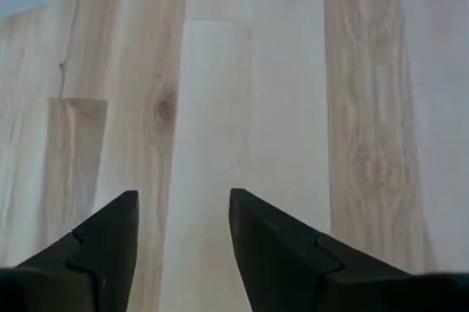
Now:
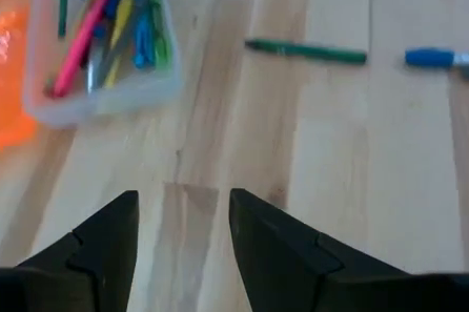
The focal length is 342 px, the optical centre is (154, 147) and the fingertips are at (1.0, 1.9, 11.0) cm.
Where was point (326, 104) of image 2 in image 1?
[213, 3]
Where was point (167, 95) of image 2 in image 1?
out of view
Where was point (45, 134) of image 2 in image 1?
out of view
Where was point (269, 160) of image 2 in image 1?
[158, 66]
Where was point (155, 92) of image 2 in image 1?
out of view
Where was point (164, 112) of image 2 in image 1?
[43, 20]
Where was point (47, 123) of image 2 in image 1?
out of view
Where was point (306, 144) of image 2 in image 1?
[194, 47]
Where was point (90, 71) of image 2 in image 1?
out of view
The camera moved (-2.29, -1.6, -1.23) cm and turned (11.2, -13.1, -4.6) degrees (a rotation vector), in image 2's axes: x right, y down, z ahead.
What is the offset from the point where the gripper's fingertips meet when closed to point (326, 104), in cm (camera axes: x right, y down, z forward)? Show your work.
In image 1: (213, 3)
Lens distortion: small
With the camera's turn undone = (213, 3) rotated by (-11.2, 13.1, 4.6) degrees = (301, 78)
Shift in y = 78 - 104 = -26 px
Pixels from centre = 78 - 147 = -69 px
Depth = (focal length · move down - pixels from centre · move ahead) / shift = (342 · (-1.6) - (-69) · (-1.23)) / (-26) = (-547.2 - 84.87) / (-26) = -632.07 / (-26) = 24.3 cm
Right of the camera = (x - centre x) · depth / focal length = (326 - 154) · 24.3 / 342 = 12.2 cm
Down from the camera = (y - centre y) · depth / focal length = (104 - 147) · 24.3 / 342 = -3.1 cm
From the fingertips = (right, down, depth) - fingertips = (12.2, -3.1, 24.3) - (1.0, 1.9, 11.0) = (11.2, -5.0, 13.3) cm
Between the fingers? no
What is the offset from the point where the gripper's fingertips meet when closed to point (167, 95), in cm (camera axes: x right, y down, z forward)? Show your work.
In image 1: out of view, so can't triangulate
Estimated depth ≈ 27.4 cm
Right of the camera = (x - centre x) · depth / focal length = (167 - 154) · 27.4 / 342 = 1.0 cm
Down from the camera = (y - centre y) · depth / focal length = (95 - 147) · 27.4 / 342 = -4.2 cm
From the fingertips = (right, down, depth) - fingertips = (1.0, -4.2, 27.4) - (1.0, 1.9, 11.0) = (0.0, -6.1, 16.4) cm
Between the fingers? no
